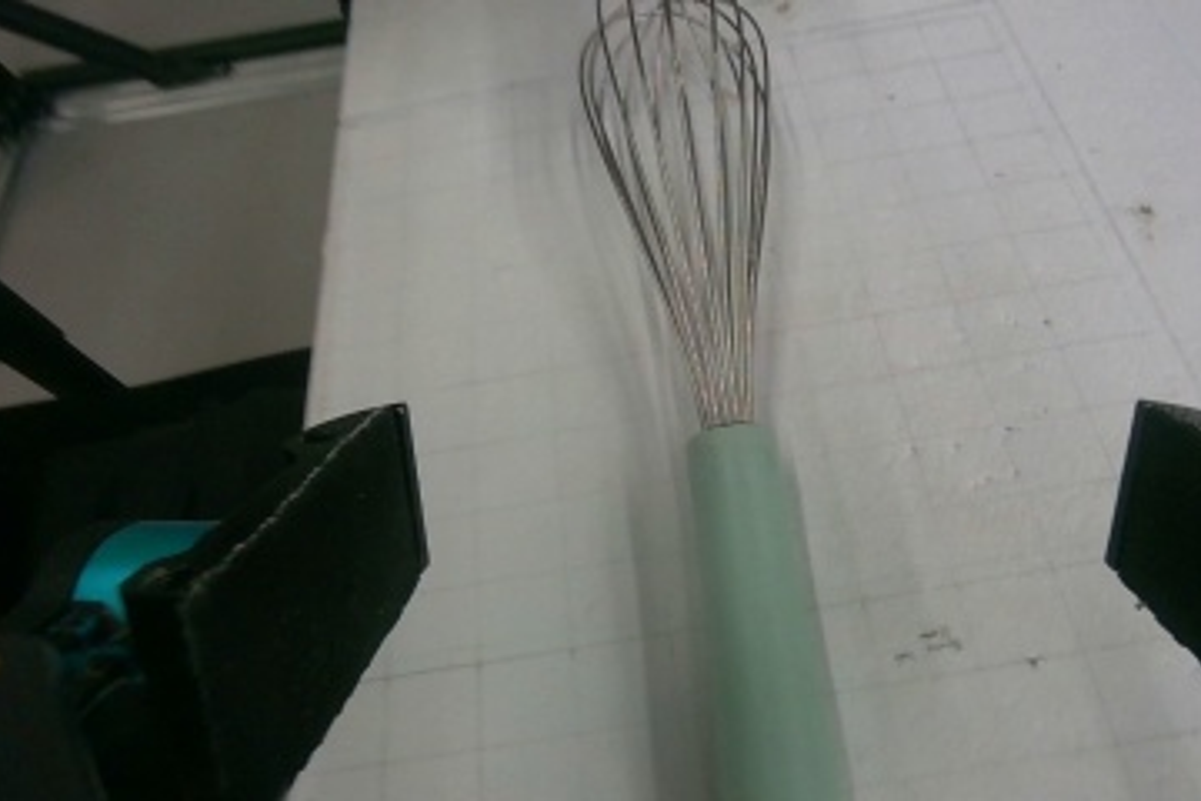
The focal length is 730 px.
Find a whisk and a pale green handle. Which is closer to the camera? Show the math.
Whisk: at (675, 68), depth ≈ 26.6 cm
Pale green handle: at (782, 762), depth ≈ 14.5 cm
Compare the depths: 14.5 < 26.6
Answer: pale green handle
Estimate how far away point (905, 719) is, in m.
0.165
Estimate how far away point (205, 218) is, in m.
1.158
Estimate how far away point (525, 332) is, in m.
0.221
